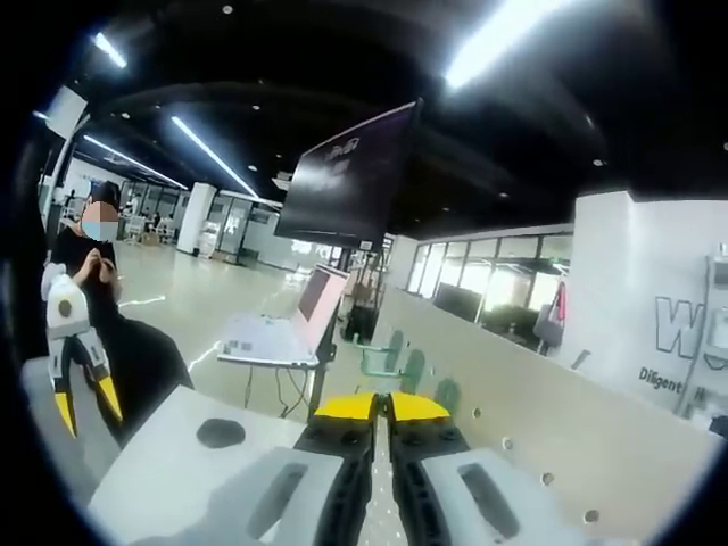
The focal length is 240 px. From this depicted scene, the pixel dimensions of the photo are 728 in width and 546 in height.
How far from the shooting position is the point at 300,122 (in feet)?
7.773

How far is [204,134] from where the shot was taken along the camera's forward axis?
265.5 centimetres

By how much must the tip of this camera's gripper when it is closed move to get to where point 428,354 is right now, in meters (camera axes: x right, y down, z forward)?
(0.023, -0.004, 0.032)

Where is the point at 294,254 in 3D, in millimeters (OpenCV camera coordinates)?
(-1854, -574, 5047)

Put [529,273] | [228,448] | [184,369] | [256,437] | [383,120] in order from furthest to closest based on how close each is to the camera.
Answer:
[529,273] > [184,369] > [383,120] > [256,437] > [228,448]

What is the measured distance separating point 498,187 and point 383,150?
2995 millimetres

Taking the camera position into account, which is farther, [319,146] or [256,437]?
[319,146]

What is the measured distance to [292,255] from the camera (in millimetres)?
5049

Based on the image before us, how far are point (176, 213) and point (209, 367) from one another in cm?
609.8

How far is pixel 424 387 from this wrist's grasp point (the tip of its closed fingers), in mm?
32

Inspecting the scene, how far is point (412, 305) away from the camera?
21.7 centimetres

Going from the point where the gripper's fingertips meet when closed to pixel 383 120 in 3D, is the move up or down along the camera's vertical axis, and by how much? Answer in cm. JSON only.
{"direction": "up", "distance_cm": 43.7}

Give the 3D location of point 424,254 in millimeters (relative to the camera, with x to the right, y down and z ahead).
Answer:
(960, -539, 4900)

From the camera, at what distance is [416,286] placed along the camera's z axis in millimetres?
4964

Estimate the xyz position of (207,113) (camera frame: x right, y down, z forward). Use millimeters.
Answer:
(-2324, -2275, 2035)

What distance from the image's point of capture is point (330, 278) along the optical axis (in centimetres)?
70.2

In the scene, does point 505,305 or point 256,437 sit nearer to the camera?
point 256,437

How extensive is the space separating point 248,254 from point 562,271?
623.0 centimetres

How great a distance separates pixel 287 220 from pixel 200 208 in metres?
6.560

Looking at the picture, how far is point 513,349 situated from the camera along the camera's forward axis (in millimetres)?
88

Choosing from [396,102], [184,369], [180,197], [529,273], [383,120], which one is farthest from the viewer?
[180,197]

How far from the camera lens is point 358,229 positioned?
46.1 cm

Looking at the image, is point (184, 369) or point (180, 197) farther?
point (180, 197)

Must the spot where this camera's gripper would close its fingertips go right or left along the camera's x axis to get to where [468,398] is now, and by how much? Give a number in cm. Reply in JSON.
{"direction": "right", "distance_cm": 3.3}

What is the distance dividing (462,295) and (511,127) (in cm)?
191.7

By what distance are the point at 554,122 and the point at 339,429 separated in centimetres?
240.9

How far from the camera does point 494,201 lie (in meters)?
3.253
